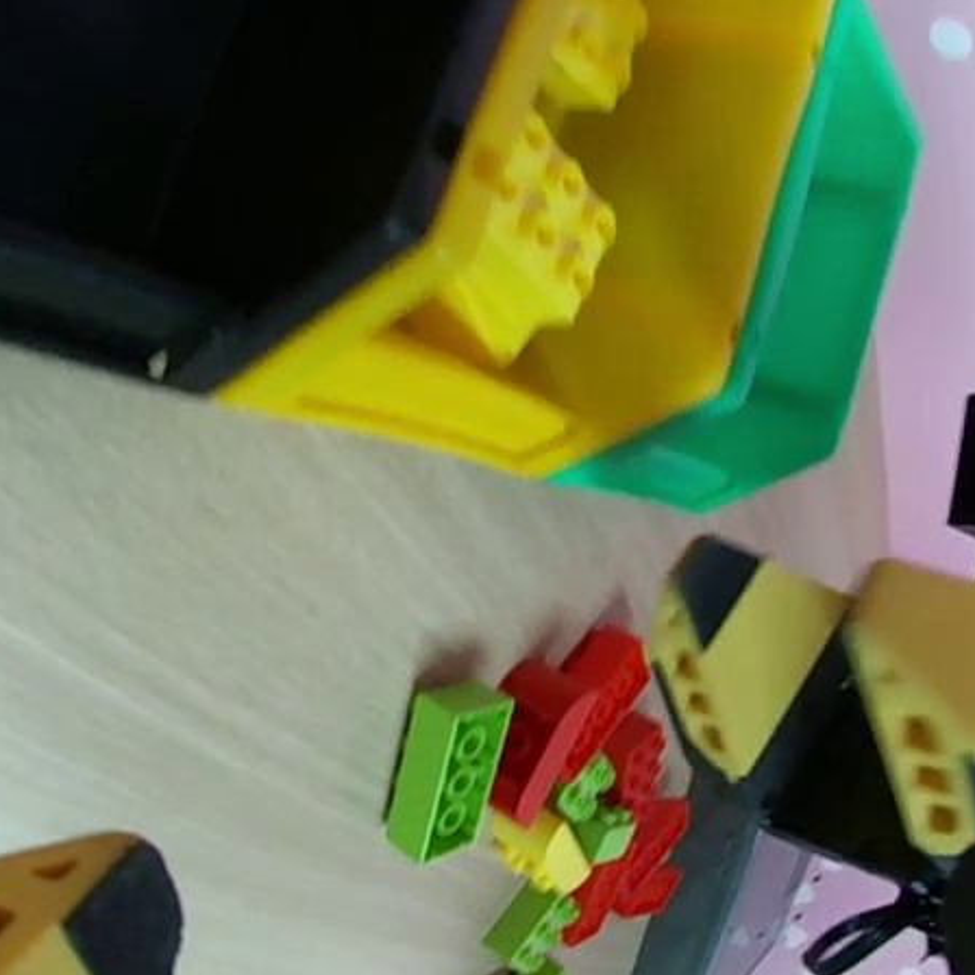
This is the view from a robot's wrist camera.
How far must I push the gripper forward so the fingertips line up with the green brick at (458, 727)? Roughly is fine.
17 centimeters
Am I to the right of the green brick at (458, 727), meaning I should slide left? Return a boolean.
True
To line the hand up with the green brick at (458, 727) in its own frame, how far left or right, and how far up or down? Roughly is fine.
Left by 3 centimeters, down by 14 centimeters
